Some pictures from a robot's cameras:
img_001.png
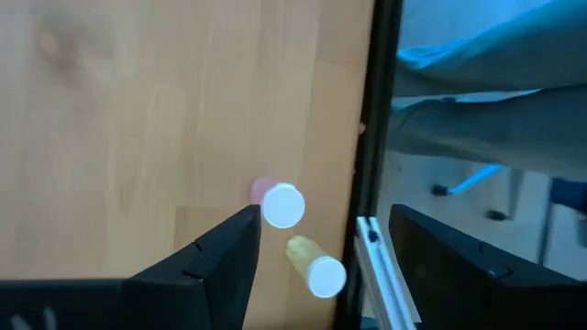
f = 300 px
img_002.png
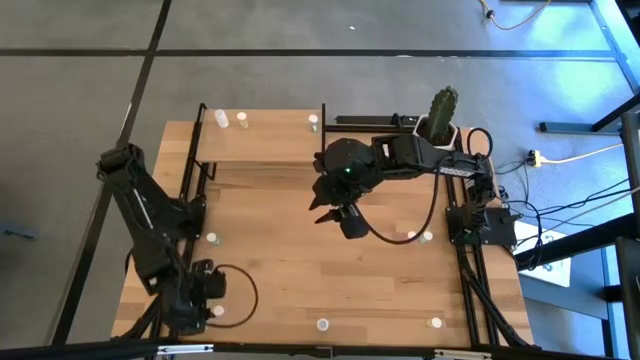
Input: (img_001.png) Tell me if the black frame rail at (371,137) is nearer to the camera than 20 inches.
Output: Yes.
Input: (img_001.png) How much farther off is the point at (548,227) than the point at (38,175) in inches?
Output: 59 inches.
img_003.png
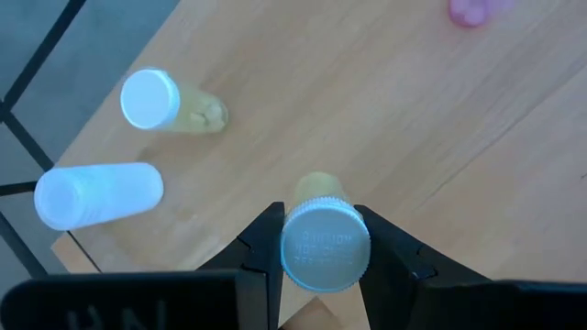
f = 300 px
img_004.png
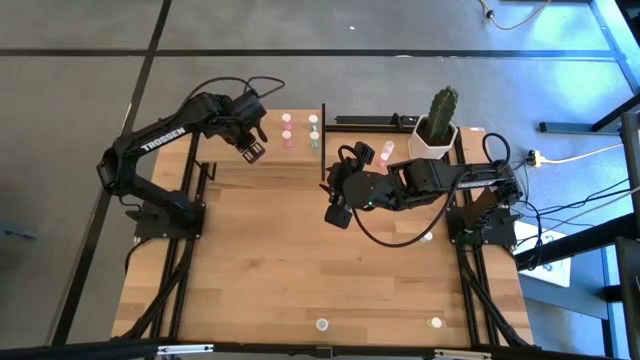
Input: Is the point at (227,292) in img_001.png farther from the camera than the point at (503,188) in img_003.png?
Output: No.
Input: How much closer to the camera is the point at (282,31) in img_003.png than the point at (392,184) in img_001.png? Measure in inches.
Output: 44 inches.
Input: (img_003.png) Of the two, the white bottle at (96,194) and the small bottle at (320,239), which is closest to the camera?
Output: The small bottle.
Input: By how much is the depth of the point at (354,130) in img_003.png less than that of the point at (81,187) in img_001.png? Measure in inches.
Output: 1 inch.
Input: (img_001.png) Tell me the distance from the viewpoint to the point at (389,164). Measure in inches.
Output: 50 inches.
